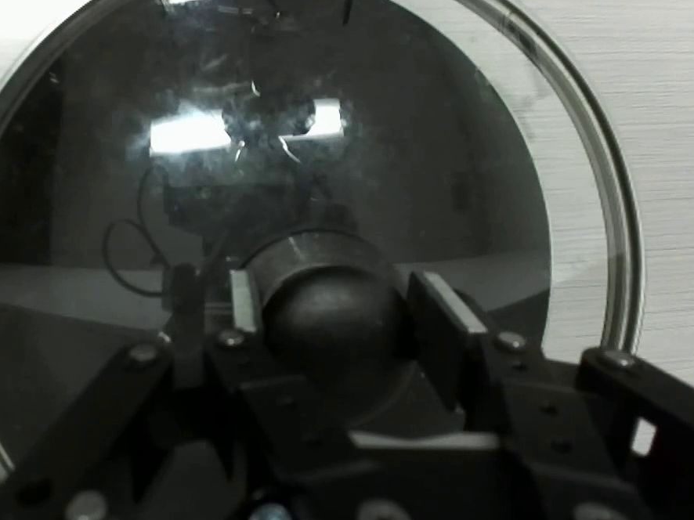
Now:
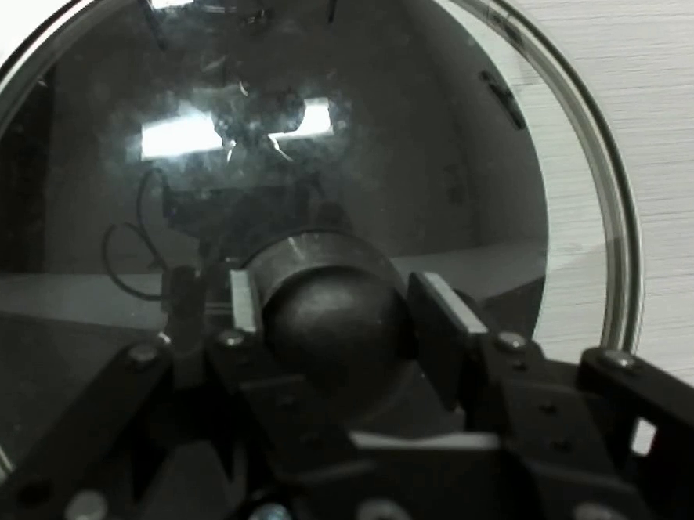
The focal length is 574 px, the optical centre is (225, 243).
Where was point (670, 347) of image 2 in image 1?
hidden
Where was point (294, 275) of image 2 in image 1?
moved
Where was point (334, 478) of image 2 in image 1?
on the gripper
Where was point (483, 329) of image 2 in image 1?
on the gripper
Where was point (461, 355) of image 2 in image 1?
on the gripper
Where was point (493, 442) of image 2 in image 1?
on the gripper
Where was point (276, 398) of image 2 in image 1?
on the gripper
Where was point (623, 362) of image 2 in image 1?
on the gripper
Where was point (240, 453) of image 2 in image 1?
on the gripper
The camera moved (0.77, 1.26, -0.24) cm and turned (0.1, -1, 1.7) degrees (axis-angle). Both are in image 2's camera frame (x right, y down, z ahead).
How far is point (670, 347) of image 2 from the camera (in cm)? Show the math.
Same point in image 1: hidden, so can't triangulate
Estimated depth ≈ 38.8 cm
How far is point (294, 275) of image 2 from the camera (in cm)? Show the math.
Same point in image 1: it moved, so can't triangulate
Estimated depth ≈ 15.8 cm
